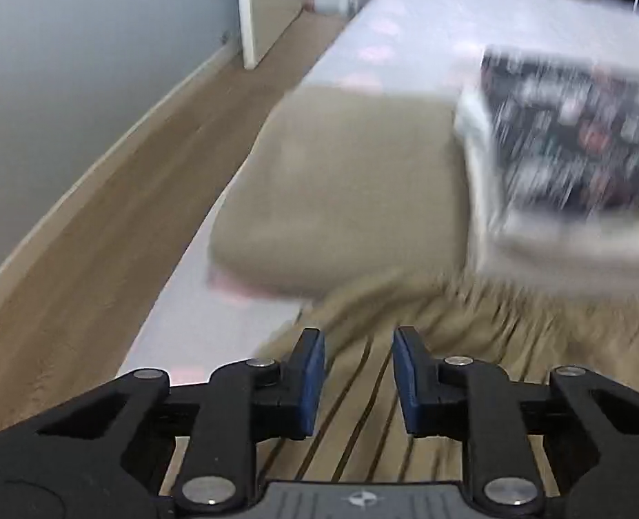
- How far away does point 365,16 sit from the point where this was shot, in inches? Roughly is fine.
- about 41 in
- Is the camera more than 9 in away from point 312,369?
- no
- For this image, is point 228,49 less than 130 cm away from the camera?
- no
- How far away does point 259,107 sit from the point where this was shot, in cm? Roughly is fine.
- about 159 cm
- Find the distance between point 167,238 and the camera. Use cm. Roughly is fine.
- about 119 cm
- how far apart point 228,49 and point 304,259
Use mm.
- about 1565 mm
